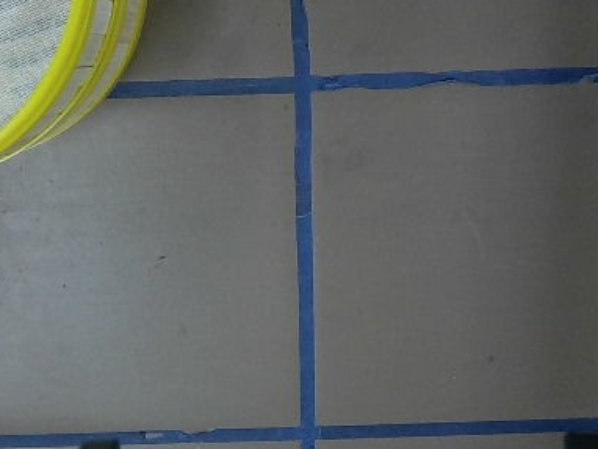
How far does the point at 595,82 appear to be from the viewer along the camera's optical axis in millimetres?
452

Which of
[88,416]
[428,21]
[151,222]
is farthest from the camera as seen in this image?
[88,416]

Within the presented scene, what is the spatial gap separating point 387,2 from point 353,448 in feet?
0.982

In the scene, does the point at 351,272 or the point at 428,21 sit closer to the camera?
the point at 428,21

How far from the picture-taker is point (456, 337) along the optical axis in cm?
49.3

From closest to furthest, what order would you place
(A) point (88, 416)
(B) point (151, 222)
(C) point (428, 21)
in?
1. (C) point (428, 21)
2. (B) point (151, 222)
3. (A) point (88, 416)

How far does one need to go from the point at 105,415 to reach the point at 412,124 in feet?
0.933

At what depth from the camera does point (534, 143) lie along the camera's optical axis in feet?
1.513

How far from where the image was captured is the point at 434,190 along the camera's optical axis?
0.467 m

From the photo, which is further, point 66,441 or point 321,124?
point 66,441

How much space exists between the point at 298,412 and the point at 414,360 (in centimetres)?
8.7

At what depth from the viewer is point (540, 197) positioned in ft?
1.542

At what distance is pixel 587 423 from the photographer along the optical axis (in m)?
0.512

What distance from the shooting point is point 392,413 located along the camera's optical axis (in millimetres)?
506

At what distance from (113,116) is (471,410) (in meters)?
0.310

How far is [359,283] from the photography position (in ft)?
1.582

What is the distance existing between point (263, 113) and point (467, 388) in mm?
232

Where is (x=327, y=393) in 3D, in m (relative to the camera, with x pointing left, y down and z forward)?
(-0.020, 0.115, 0.501)

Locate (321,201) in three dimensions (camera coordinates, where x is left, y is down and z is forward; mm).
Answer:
(-15, -15, 467)

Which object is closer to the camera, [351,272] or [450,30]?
[450,30]

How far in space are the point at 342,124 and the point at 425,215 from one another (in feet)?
0.263

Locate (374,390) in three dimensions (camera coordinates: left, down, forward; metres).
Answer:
(-0.051, 0.112, 0.502)

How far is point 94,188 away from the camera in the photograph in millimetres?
462
